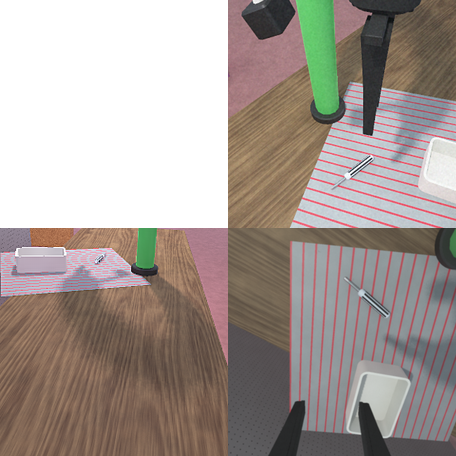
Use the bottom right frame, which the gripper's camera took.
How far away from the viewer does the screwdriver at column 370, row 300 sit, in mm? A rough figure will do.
354 millimeters

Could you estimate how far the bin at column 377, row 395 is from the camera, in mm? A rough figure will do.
444 millimeters

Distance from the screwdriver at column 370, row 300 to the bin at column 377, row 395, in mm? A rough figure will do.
226 millimeters

